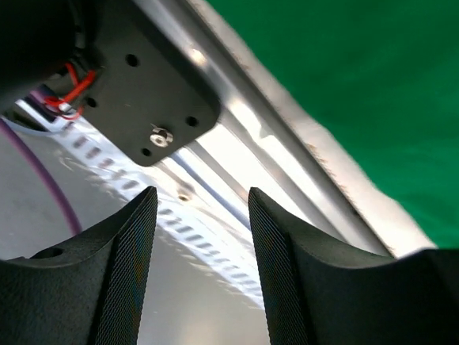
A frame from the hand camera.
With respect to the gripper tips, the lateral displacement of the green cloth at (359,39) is 2.4 in to the right.
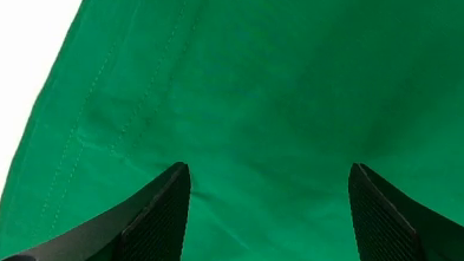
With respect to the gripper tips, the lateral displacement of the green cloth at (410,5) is 1.8 in to the right.
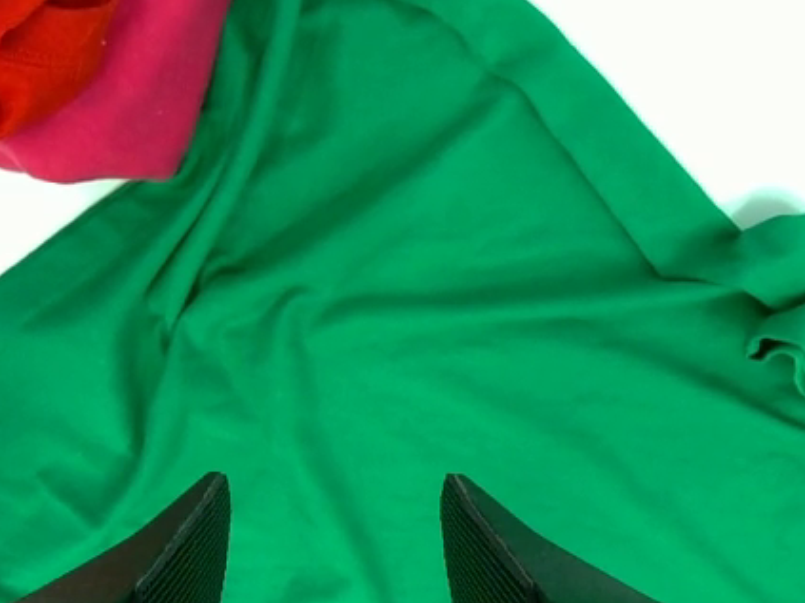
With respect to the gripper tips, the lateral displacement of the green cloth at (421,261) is 1.4 in to the right.
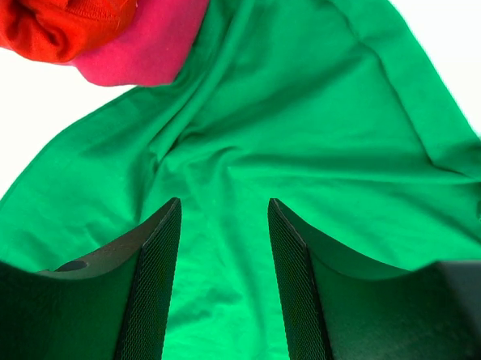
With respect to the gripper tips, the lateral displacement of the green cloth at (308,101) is 2.4 in to the right.
